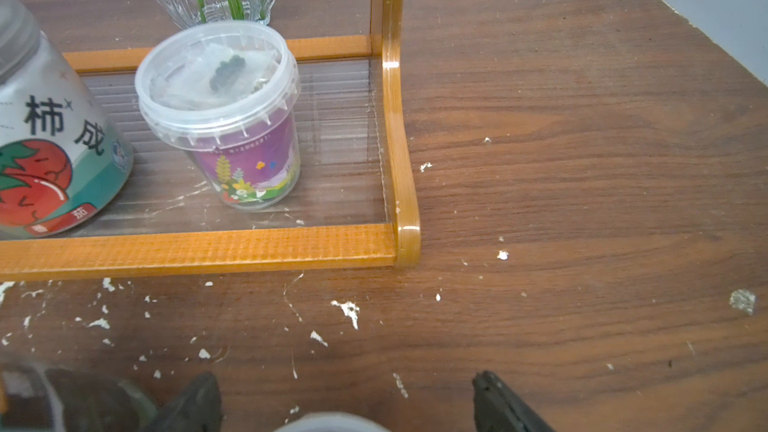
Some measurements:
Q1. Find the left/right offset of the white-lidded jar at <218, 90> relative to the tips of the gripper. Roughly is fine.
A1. Should be 6 cm to the left.

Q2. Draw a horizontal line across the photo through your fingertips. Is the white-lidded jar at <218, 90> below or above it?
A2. The white-lidded jar at <218, 90> appears above the fingertips in the photo.

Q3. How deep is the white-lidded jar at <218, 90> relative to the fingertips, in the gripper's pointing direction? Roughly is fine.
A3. About 8 cm along the axis.

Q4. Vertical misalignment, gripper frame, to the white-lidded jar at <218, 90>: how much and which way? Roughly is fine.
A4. Offset is 8 cm up.

